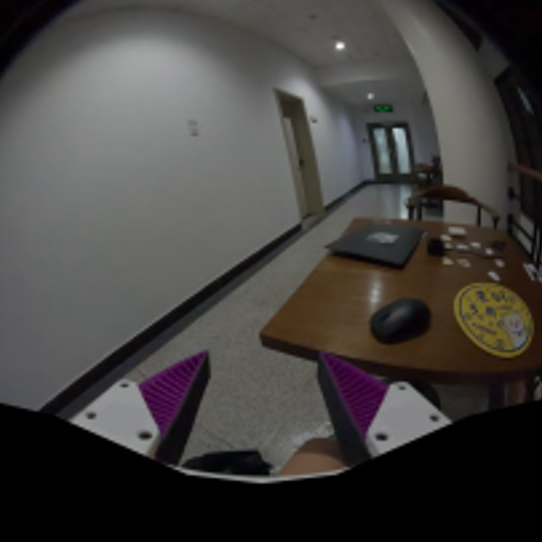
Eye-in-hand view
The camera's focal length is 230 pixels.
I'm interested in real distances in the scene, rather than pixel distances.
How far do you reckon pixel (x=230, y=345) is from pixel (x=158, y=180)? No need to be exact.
52in
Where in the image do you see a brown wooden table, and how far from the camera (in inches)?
(x=337, y=316), 15in
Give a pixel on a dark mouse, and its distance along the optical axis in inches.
(x=401, y=321), 12in
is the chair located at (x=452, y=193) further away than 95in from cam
No.
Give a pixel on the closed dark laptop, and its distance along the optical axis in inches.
(x=377, y=244), 24in
